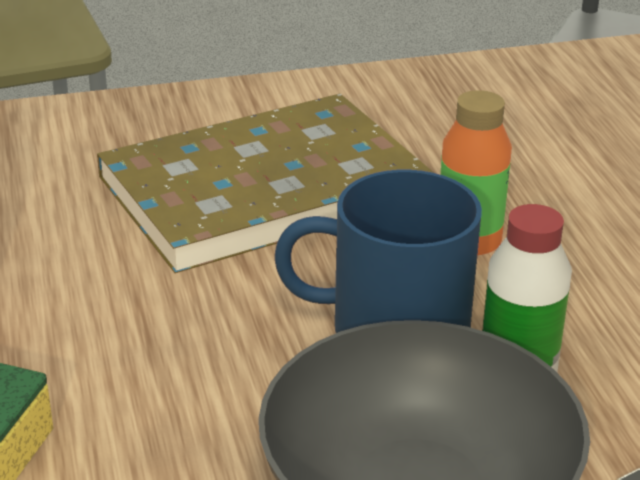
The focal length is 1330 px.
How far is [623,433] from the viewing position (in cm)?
74.0

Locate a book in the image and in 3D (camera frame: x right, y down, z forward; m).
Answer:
(247, 177), at (-0.050, -0.043, 0.924)

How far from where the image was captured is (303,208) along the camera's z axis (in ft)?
2.925

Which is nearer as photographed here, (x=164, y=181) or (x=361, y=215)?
(x=361, y=215)

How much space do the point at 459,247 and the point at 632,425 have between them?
13.9 centimetres

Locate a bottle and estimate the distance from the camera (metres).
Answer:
(481,159), 0.843 metres

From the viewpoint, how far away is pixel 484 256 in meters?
0.883

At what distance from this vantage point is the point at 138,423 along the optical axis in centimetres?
74.3

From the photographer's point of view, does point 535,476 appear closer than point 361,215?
Yes

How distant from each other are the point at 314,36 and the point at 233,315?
2499mm

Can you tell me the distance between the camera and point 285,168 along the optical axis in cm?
93.5

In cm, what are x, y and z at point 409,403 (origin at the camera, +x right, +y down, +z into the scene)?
(5.0, 9.1, 74.3)

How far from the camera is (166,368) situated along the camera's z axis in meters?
0.783

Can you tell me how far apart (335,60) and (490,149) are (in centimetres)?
234.3

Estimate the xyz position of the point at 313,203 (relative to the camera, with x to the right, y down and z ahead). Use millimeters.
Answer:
(-4, -25, 897)

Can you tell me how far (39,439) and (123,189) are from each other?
248 millimetres

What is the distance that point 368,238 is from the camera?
742 mm

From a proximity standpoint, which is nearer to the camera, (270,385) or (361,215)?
(270,385)

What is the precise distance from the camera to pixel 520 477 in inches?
27.45
